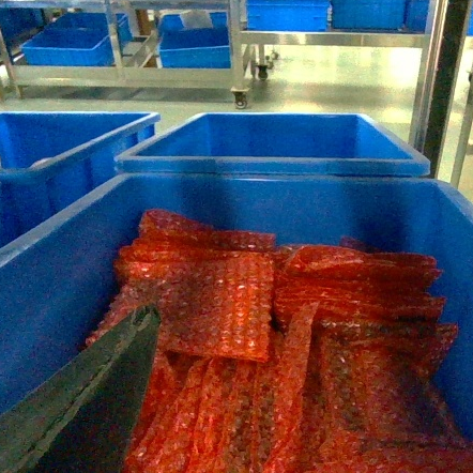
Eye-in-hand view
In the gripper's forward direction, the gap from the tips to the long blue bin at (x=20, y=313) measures 5.1 in.
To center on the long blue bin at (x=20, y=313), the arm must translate left.
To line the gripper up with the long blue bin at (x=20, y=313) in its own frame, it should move 7.3 in left and 4.6 in down.
